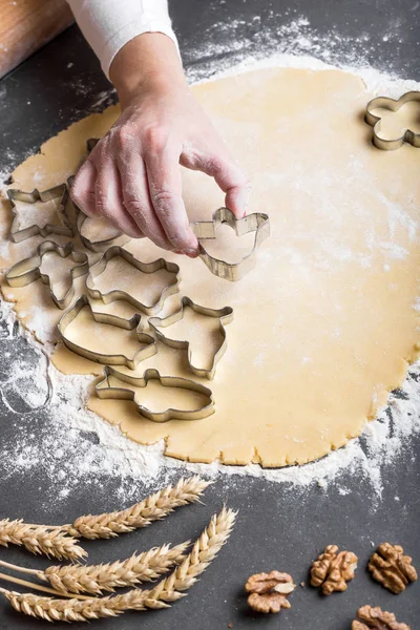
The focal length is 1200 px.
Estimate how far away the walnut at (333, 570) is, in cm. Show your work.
Opposite edges: (350, 551), (322, 594)
Actual size parallel to the image plane ≈ 3.1 cm
Size in pixels = √((350 − 322)² + (594 − 551)²) = 51 px
Depth = focal length × actual size ÷ size in pixels = 1200 × 3.1 ÷ 51 = 72.9 cm
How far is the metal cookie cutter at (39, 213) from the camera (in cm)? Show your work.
Opposite edges: (10, 235), (71, 228)
Actual size parallel to the image plane ≈ 4.7 cm
Size in pixels = √((71 − 10)² + (235 − 228)²) = 61 px
Depth = focal length × actual size ÷ size in pixels = 1200 × 4.7 ÷ 61 = 92.5 cm
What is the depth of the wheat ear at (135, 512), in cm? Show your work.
Opposite edges: (72, 535), (210, 482)
Actual size parallel to the image plane ≈ 9.2 cm
Size in pixels = √((210 − 72)² + (535 − 482)²) = 148 px
Depth = focal length × actual size ÷ size in pixels = 1200 × 9.2 ÷ 148 = 74.6 cm
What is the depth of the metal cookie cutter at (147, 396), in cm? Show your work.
Opposite edges: (98, 381), (213, 412)
Actual size parallel to the image plane ≈ 7.9 cm
Size in pixels = √((213 − 98)² + (412 − 381)²) = 119 px
Depth = focal length × actual size ÷ size in pixels = 1200 × 7.9 ÷ 119 = 79.7 cm
